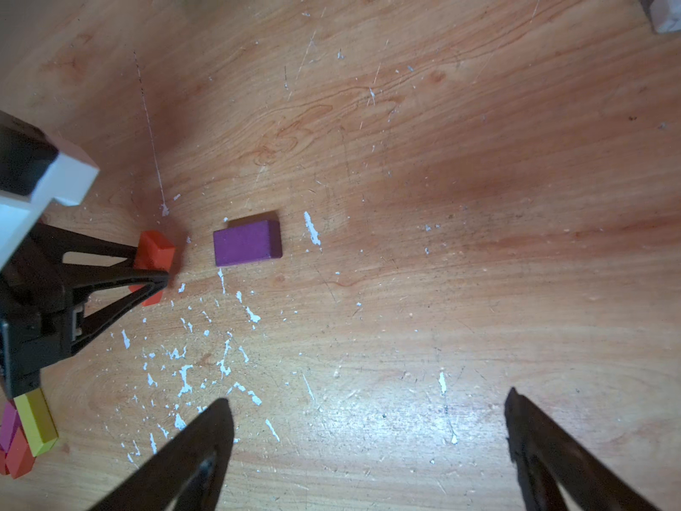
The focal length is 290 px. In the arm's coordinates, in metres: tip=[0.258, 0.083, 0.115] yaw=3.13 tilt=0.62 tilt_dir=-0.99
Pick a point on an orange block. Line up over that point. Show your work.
Orange block: pixel (155, 249)
Spot straight below the gripper: (429, 337)
Offset right in the image: about -0.249 m
Offset up in the image: about 0.055 m
Image right, in the arm's axes = (cos(yaw), sin(yaw)) = (cos(3.13), sin(3.13)) = (-1.000, 0.012)
Image up, in the arm's axes = (-sin(yaw), cos(yaw)) = (-0.012, -1.000)
Move = offset right * image right + offset up * image up = -0.249 * (-1.000, 0.012) + 0.055 * (-0.012, -1.000) = (0.248, -0.058) m
Target = tip + move = (0.258, 0.083) + (0.248, -0.058) = (0.506, 0.025) m
Distance to move = sqrt(0.248^2 + (-0.058)^2) = 0.255 m
Already lined up (within 0.02 m)? 0.255 >= 0.02, so no
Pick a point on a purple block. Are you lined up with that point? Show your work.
Purple block: pixel (246, 243)
Spot straight below the gripper: (429, 337)
Offset right in the image: about -0.145 m
Offset up in the image: about 0.059 m
Image right, in the arm's axes = (cos(yaw), sin(yaw)) = (cos(3.13), sin(3.13)) = (-1.000, 0.012)
Image up, in the arm's axes = (-sin(yaw), cos(yaw)) = (-0.012, -1.000)
Move = offset right * image right + offset up * image up = -0.145 * (-1.000, 0.012) + 0.059 * (-0.012, -1.000) = (0.144, -0.061) m
Target = tip + move = (0.258, 0.083) + (0.144, -0.061) = (0.402, 0.022) m
Distance to move = sqrt(0.144^2 + (-0.061)^2) = 0.156 m
Lined up (within 0.02 m)? 0.156 >= 0.02, so no
